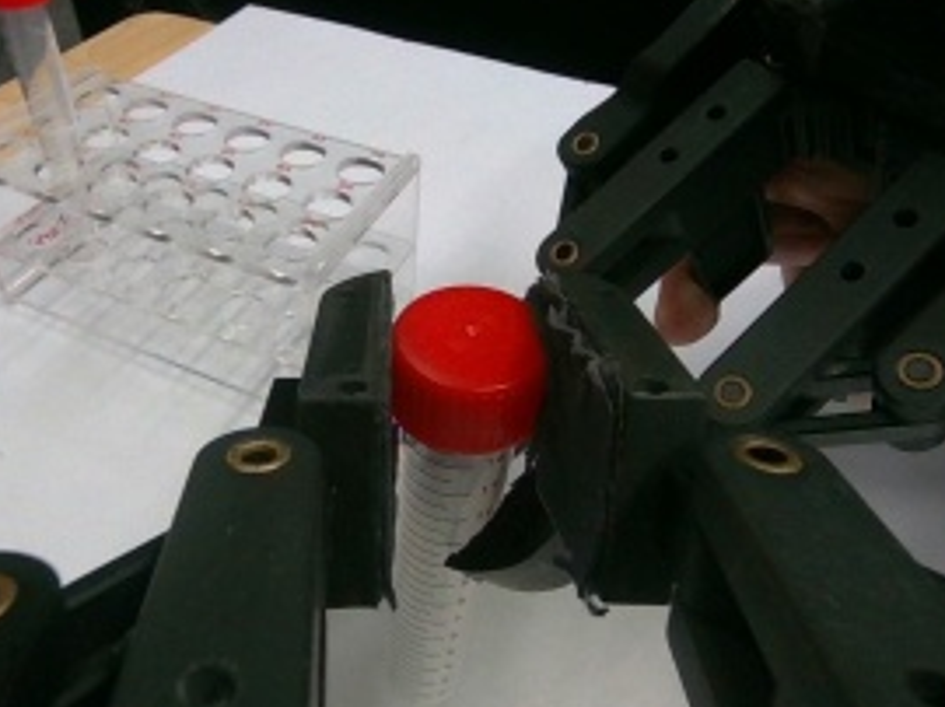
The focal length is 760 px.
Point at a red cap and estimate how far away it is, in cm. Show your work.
Pixel: (470, 355)
Opposite edges: (469, 288), (469, 453)
Size in pixels = 453 − 288 = 165 px
Real size ≈ 1.9 cm
Distance = focal length × real size ÷ size in pixels = 760 × 1.9 ÷ 165 = 8.8 cm
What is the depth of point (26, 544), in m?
0.240
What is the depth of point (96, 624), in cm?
6.5
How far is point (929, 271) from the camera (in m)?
0.104
